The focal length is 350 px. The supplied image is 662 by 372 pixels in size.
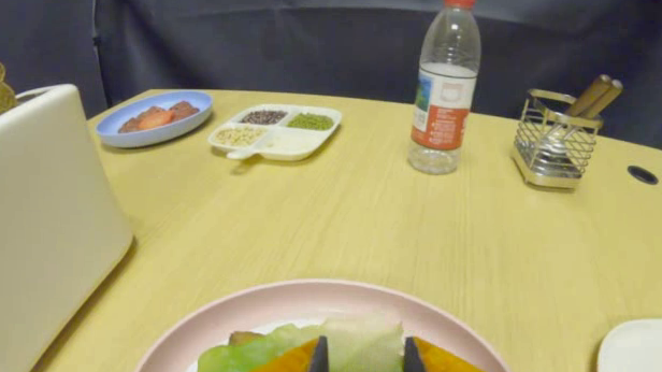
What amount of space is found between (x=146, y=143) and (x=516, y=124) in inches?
24.82

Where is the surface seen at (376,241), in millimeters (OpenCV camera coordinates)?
(39, 55, 294)

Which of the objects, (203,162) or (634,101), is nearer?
(203,162)

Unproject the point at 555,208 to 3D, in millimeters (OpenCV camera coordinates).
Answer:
(251, 28, 332)

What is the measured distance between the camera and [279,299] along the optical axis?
209mm

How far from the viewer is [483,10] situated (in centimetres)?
57.1

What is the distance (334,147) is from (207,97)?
0.28 m

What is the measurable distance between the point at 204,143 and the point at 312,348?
16.04 inches

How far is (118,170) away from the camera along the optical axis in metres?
0.40

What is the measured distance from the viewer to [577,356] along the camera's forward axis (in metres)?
0.17

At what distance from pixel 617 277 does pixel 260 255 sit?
0.33m

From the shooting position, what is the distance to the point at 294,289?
21.1cm

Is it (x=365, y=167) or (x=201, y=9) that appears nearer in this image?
(x=365, y=167)

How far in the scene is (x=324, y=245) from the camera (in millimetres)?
289

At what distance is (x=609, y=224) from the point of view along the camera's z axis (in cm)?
29.7

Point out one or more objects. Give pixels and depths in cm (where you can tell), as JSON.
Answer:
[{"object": "toaster", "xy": [4, 238]}, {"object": "pink plate", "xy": [166, 367], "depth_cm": 15.9}]

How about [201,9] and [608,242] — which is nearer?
[608,242]

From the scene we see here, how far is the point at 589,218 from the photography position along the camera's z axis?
0.31 m
